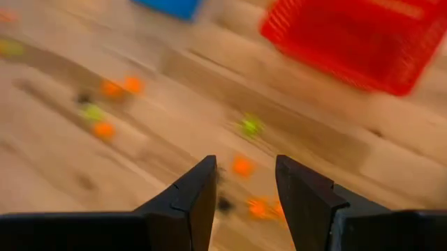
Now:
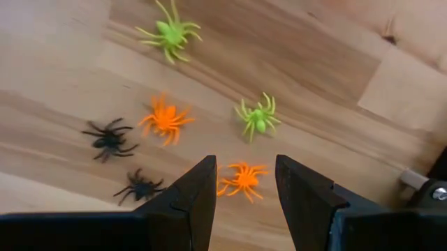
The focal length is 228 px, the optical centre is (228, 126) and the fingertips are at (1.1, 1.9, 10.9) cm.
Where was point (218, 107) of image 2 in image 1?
[270, 164]
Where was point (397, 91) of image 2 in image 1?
[390, 166]
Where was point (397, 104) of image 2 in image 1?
[391, 174]
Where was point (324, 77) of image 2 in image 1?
[334, 153]
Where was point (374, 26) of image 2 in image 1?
[366, 126]
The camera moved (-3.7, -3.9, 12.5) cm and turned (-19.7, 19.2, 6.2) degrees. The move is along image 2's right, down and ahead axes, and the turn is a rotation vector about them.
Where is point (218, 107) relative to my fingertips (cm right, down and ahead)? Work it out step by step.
Same point in image 1: (270, 164)
Lens distortion: small
With the camera's turn undone = (270, 164) rotated by (19.7, -19.2, -6.2) degrees = (192, 84)
Shift in x = 192 − 218 = -26 px
Pixels from centre = 192 − 228 = -36 px
Depth = (focal length × move right − pixels from centre × move ahead) / shift = (228 × (-3.7) − (-36) × 12.5) / (-26) = (-843.6 − (-450)) / (-26) = -393.6 / (-26) = 15.1 cm
Right of the camera = (x − centre x) × depth / focal length = (218 − 228) × 15.1 / 228 = -0.7 cm
Down from the camera = (y − centre y) × depth / focal length = (107 − 126) × 15.1 / 228 = -1.3 cm
From the fingertips = (right, down, depth) − fingertips = (-0.7, -1.3, 15.1) − (1.1, 1.9, 10.9) = (-1.8, -3.2, 4.2) cm
Would the fingertips close on that exact spot? no
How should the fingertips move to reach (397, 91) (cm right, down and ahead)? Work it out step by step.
Same point in image 1: (390, 166)
Lens distortion: small
With the camera's turn undone = (390, 166) rotated by (19.7, -19.2, -6.2) degrees = (294, 75)
Shift in x = 294 − 397 = -103 px
Pixels from centre = 294 − 228 = 66 px
Depth = (focal length × move right − pixels from centre × move ahead) / shift = (228 × (-3.7) − 66 × 12.5) / (-103) = (-843.6 − 825) / (-103) = -1668.6 / (-103) = 16.2 cm
Right of the camera ≈ 12.2 cm
Down from the camera ≈ -2.5 cm
From the fingertips = (right, down, depth) − fingertips = (12.2, -2.5, 16.2) − (1.1, 1.9, 10.9) = (11.1, -4.4, 5.3) cm
Would the fingertips close on that exact spot? no
